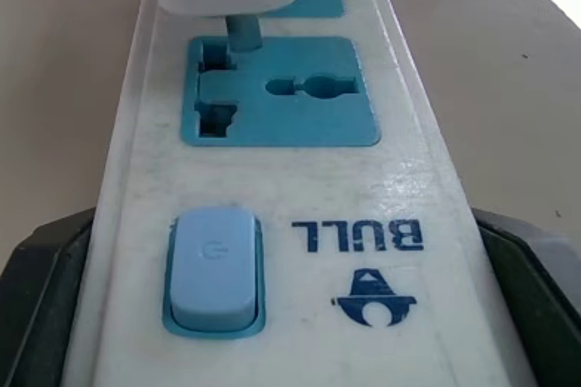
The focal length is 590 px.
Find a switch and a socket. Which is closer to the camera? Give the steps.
Switch: at (215, 267), depth ≈ 7.5 cm
Socket: at (279, 92), depth ≈ 11.1 cm
Depths: 7.5 < 11.1
Closer to the camera: switch
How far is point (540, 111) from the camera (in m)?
0.15
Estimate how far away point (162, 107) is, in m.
0.10
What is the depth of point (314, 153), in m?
0.09
